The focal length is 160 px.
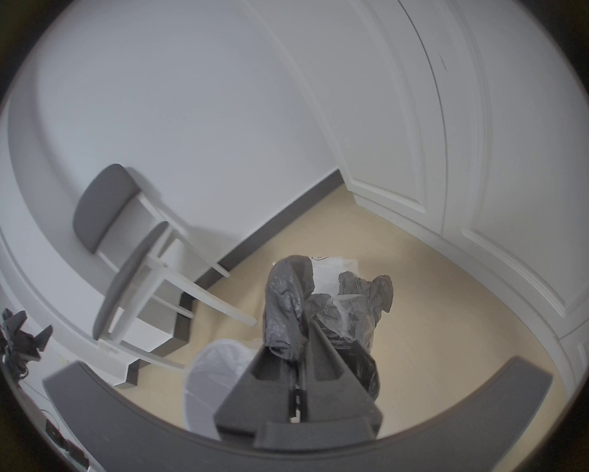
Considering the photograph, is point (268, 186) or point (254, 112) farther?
point (268, 186)

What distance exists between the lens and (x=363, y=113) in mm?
273

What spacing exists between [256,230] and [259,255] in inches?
5.03

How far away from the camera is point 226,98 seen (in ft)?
1.537

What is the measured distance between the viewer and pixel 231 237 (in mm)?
767

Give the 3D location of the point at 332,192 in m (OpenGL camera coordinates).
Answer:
(0.209, 0.243, -0.838)

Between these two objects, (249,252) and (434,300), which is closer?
(434,300)

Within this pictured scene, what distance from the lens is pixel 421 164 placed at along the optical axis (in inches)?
9.54

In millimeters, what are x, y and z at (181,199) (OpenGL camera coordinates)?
(-495, 162, -595)

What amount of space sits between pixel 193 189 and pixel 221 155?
0.191m

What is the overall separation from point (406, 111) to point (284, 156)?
0.557 m

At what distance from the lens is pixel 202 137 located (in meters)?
0.511

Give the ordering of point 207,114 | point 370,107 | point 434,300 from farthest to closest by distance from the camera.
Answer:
point 207,114 > point 434,300 > point 370,107

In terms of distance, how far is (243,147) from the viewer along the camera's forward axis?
0.591m

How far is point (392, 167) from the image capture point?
320mm

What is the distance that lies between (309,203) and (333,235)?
0.892 feet

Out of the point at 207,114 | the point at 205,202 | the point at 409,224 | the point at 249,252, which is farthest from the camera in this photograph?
the point at 249,252

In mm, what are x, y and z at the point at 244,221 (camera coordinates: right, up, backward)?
(-245, 76, -753)

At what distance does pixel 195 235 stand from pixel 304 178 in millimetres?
605

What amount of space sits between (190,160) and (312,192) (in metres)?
0.584

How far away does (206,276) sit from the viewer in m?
0.802

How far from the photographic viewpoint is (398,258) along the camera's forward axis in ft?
1.382
